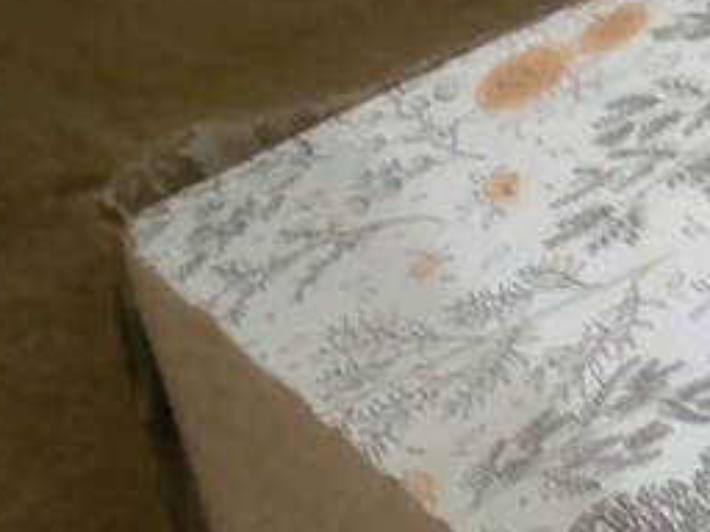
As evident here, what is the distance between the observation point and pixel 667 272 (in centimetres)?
31.8

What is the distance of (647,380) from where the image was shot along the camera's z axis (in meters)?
0.292

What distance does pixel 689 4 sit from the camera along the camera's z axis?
0.418 m

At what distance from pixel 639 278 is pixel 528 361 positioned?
0.137 feet

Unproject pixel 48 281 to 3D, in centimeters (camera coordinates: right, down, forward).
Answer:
(-2.1, 0.1, 7.9)

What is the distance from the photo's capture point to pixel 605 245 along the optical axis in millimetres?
342

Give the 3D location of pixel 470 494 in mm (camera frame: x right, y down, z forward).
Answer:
(32, 64, 297)

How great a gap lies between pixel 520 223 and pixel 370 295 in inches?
2.32

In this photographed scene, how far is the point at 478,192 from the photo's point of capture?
39.9 centimetres

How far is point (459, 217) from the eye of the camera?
39.4 centimetres

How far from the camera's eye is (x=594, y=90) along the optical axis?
0.408 meters

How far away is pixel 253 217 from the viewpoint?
47.1 centimetres

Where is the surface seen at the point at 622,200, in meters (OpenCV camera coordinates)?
(0.088, -0.021, 0.353)

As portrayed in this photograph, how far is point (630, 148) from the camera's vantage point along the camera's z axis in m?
0.371
